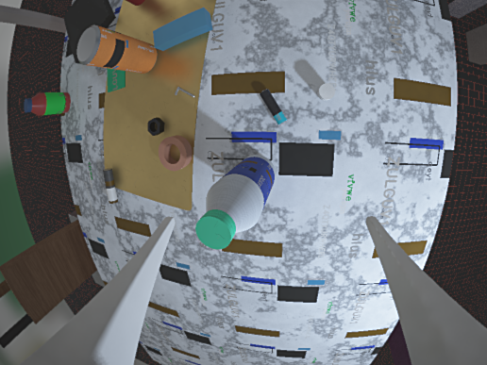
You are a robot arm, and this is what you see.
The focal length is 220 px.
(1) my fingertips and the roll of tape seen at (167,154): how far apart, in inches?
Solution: 11.2 inches, roughly.
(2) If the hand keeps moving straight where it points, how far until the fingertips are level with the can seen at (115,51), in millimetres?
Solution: Around 177 millimetres to go.
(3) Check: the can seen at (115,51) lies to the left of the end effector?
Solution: Yes
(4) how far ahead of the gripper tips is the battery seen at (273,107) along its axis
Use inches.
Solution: About 8.3 inches along the axis.
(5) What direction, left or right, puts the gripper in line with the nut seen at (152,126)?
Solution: Hmm, left.
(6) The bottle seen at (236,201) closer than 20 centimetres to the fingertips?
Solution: Yes
